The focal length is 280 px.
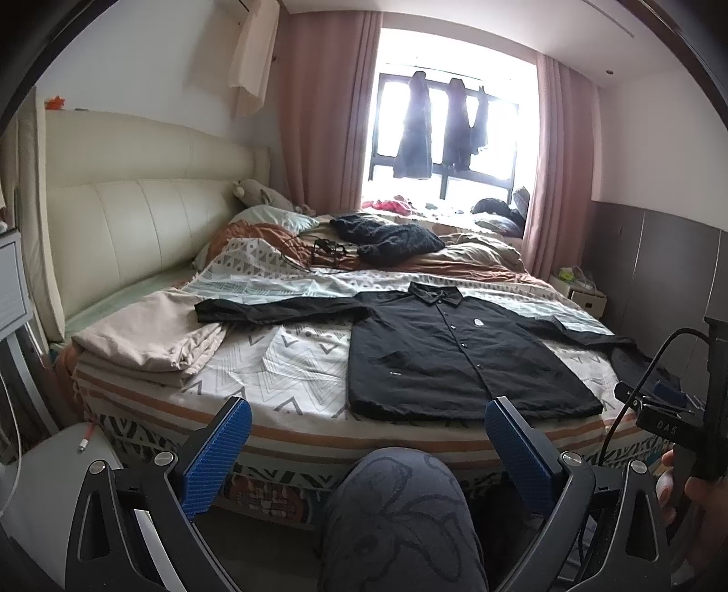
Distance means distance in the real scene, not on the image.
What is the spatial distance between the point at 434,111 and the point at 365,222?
5.478 feet

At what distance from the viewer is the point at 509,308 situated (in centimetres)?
97.5

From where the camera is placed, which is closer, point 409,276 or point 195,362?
point 195,362

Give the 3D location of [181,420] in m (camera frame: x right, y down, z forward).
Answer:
(-0.287, 0.162, 0.344)

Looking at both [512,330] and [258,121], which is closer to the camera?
[512,330]

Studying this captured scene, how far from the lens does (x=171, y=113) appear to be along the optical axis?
84.7 cm

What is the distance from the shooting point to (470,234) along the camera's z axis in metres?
1.726

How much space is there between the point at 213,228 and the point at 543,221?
218.7cm

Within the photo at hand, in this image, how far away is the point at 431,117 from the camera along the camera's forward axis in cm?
197.7

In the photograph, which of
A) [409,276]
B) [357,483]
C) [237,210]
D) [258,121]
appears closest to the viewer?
[357,483]

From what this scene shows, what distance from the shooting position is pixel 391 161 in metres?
2.666

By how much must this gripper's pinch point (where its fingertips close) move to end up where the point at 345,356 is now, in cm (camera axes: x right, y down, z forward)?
(-4.0, 4.1, 39.5)

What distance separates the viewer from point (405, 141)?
202.0cm

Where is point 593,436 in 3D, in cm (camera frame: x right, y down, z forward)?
(43.6, 23.0, 36.8)

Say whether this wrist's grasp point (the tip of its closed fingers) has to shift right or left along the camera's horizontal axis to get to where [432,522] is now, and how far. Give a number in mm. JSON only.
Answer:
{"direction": "right", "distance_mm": 57}

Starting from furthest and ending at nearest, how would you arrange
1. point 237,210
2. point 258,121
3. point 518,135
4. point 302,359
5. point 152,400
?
point 518,135, point 258,121, point 237,210, point 302,359, point 152,400

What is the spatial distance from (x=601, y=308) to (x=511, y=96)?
8.330 ft

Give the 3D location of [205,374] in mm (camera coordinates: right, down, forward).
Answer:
(-273, 99, 413)

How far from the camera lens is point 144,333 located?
44.9 centimetres

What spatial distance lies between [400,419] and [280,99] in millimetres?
2261

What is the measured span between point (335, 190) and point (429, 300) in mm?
1375

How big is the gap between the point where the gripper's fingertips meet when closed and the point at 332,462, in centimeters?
27.6

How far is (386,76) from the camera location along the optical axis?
7.342 ft

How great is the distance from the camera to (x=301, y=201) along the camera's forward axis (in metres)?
1.909

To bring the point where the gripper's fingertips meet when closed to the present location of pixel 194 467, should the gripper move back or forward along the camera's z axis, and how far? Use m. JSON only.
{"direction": "back", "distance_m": 0.068}

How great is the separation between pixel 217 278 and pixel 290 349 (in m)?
0.613
